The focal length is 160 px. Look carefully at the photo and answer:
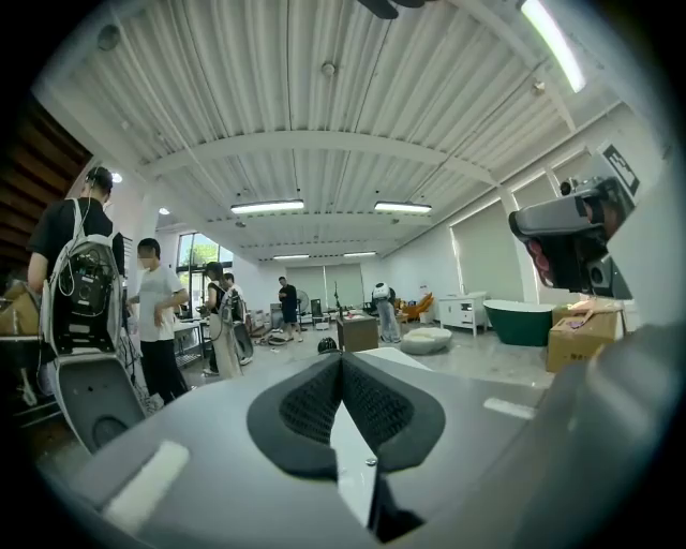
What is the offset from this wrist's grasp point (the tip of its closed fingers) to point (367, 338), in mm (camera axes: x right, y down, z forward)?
(309, 822, 1987)

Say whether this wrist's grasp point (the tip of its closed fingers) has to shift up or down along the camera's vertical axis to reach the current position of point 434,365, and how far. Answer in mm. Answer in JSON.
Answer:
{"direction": "down", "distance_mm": 1255}

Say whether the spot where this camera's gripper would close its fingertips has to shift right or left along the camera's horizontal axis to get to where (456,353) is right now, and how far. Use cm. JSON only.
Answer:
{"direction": "right", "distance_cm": 177.9}

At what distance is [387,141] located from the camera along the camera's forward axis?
1616 millimetres

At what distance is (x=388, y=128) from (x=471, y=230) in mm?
3098

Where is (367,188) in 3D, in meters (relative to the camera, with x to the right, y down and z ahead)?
(0.414, -1.517, 2.653)

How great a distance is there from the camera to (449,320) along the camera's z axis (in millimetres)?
3257

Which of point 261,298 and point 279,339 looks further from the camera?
point 261,298

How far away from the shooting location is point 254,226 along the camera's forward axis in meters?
3.447

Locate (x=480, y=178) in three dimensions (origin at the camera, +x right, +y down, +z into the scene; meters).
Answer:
(2.318, -1.617, 2.015)

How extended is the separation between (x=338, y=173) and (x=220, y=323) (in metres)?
2.601

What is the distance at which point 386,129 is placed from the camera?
1491 mm

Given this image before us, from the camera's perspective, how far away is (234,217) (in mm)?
2955

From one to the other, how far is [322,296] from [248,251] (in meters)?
2.773

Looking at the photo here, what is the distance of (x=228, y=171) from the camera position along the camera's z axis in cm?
174.7

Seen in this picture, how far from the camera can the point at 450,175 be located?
2271 millimetres

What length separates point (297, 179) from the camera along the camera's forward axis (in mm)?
2241

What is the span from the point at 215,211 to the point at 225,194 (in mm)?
671

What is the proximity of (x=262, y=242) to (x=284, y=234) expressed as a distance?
93.5 centimetres

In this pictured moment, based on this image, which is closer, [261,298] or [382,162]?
[382,162]

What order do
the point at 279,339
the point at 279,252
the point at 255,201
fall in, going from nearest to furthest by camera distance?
1. the point at 255,201
2. the point at 279,339
3. the point at 279,252

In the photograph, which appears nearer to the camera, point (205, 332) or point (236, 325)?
point (236, 325)

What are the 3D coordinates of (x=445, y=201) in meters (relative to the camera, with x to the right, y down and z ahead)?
(2.307, -1.657, 3.147)

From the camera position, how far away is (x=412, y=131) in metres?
1.500

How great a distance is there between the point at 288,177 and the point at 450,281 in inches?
171.74

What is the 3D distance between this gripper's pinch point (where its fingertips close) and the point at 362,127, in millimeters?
2202

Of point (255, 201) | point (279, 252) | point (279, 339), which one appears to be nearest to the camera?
point (255, 201)
